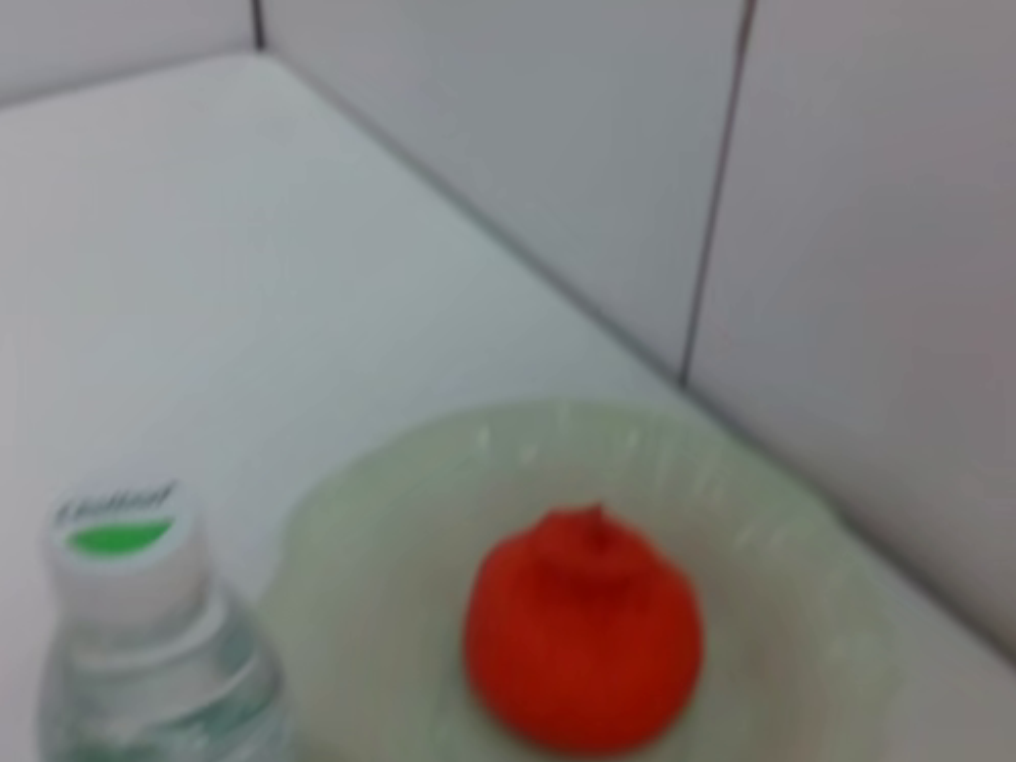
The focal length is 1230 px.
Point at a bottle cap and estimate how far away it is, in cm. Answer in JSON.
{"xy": [125, 540], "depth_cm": 26.2}
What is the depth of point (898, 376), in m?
0.47
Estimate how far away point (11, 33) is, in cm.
70.7
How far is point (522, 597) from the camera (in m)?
0.42
